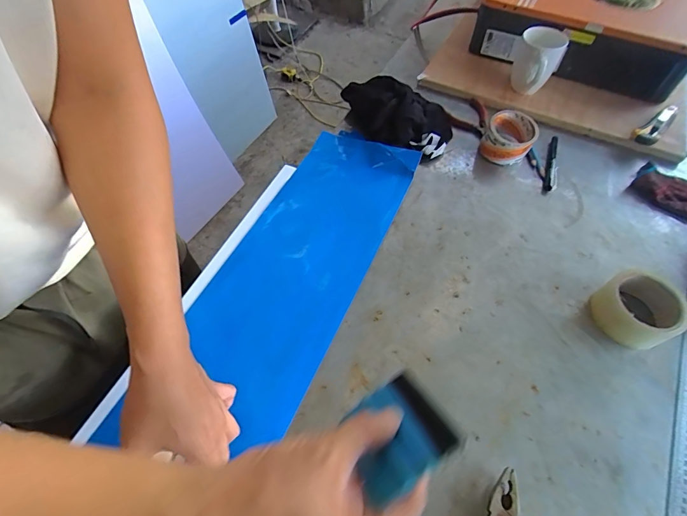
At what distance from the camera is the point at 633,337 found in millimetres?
486

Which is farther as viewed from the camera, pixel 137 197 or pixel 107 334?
pixel 107 334

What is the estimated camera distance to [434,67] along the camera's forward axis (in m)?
0.87

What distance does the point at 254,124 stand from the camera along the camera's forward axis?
69.14 inches

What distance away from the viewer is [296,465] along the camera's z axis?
0.23 m

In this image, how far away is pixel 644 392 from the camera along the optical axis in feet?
1.52

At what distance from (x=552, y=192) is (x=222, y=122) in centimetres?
142.5

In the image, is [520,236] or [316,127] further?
[316,127]

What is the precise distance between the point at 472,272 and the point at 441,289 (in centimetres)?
5.7

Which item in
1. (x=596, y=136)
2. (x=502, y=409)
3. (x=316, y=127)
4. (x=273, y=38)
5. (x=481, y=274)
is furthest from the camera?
(x=273, y=38)

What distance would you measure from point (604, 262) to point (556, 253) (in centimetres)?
7.3

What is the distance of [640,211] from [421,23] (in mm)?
686

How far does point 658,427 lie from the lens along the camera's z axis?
44.3 cm

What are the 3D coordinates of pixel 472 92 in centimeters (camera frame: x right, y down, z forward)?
(28.0, -35.7, 81.1)

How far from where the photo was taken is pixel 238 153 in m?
1.71

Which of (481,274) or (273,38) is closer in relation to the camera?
(481,274)

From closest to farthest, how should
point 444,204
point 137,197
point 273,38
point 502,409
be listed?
point 137,197, point 502,409, point 444,204, point 273,38

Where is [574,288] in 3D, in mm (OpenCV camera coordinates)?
(335, 44, 542)

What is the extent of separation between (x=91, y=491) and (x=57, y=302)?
1.085ft

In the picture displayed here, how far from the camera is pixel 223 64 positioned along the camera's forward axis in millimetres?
1596

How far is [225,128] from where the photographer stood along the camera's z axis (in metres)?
1.66

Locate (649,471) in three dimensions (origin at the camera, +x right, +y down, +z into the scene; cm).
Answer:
(34.1, 23.8, 41.8)

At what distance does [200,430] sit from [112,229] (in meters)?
0.19
